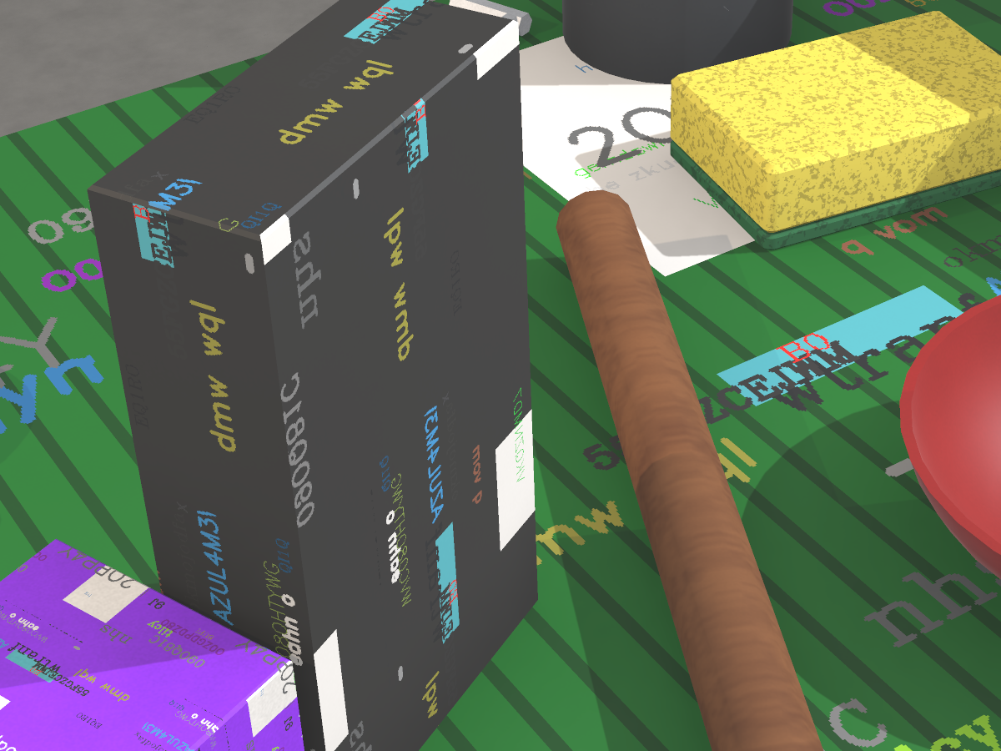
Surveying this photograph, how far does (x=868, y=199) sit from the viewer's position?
669 mm

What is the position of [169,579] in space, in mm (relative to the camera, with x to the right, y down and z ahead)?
(-72, 44, 446)

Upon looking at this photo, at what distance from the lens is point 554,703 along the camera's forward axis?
50.8 cm

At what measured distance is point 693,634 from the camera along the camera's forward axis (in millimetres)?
497

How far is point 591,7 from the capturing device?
0.754 m

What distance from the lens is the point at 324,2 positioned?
9.366 feet

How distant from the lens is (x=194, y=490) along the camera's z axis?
423 mm

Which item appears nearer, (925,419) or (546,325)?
(925,419)

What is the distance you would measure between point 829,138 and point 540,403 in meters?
0.138

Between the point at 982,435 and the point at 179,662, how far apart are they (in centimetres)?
24.6

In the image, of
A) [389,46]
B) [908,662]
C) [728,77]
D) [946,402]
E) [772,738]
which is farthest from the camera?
[728,77]

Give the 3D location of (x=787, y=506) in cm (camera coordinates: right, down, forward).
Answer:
(7.9, 3.6, 56.4)

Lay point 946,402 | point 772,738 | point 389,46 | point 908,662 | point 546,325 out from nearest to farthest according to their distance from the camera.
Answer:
point 389,46, point 772,738, point 908,662, point 946,402, point 546,325

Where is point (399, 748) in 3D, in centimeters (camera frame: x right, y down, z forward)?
(-2.4, 8.8, 48.6)

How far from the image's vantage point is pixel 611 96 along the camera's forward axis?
2.462 feet

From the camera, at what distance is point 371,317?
41.5 cm

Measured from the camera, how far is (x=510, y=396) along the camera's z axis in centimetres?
48.6

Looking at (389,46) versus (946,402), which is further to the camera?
(946,402)

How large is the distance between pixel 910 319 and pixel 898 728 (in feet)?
0.567

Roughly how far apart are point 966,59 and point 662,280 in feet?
0.457

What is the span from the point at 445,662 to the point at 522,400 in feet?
0.218

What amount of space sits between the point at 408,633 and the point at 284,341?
109mm

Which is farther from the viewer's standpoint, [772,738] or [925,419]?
[925,419]
